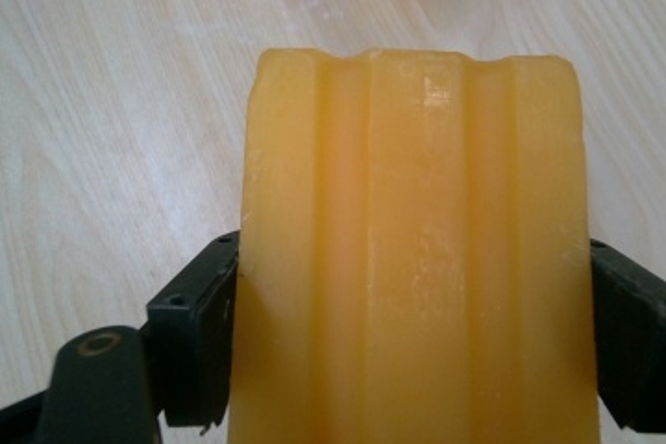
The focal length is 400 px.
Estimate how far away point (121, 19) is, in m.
0.160
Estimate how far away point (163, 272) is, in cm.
14.4
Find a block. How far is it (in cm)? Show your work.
Position in the image: (417, 250)
Edges: (239, 246), (589, 246)
Apparent size = 589 - 239 = 350 px
True size: about 6.7 cm
Depth = focal length * true size / apparent size = 400 * 6.7 / 350 = 7.7 cm
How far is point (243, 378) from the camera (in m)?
0.073
